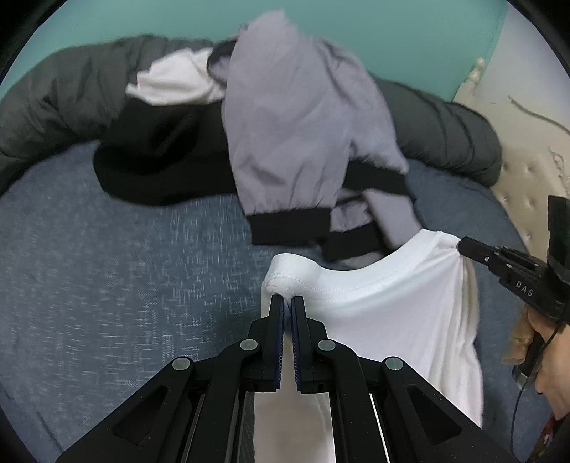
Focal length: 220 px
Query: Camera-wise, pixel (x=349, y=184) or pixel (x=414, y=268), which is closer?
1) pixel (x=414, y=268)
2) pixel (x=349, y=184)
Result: 1
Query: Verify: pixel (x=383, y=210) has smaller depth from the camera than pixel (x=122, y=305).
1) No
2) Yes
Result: 1
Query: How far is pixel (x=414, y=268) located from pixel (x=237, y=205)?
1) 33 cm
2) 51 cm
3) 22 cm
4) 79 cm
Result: 3
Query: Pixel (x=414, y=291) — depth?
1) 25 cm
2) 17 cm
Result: 2
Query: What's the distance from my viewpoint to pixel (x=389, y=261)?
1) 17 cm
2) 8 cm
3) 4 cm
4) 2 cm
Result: 1
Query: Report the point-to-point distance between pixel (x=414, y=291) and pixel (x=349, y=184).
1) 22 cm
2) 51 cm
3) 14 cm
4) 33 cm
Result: 3
